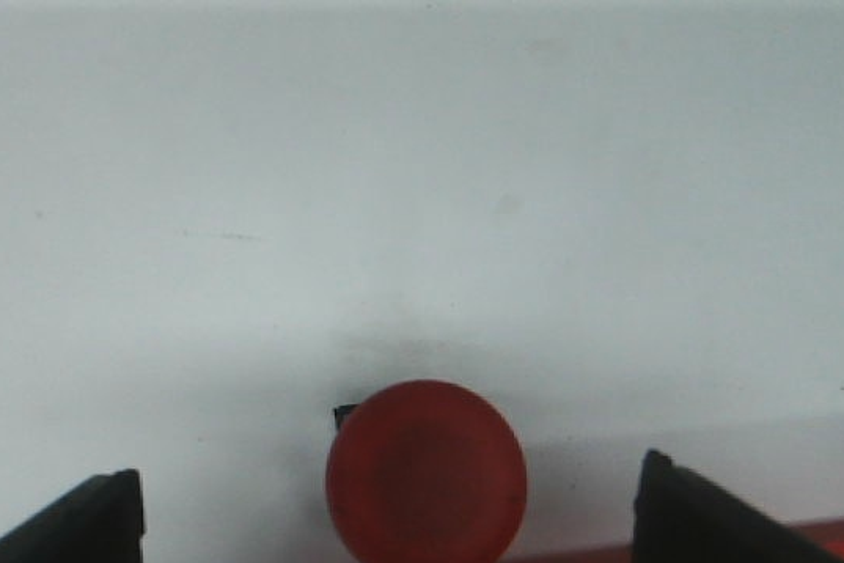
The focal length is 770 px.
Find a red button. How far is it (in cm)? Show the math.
Pixel: (426, 467)
Opposite edges: (326, 483), (525, 483)
Span in the image = 525 - 326 = 199 px
Physical span: about 3.9 cm
Distance = focal length * physical span / span in the image = 770 * 3.9 / 199 = 15.1 cm
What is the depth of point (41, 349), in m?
0.21
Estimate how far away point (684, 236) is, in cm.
24.2
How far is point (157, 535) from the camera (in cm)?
21.0
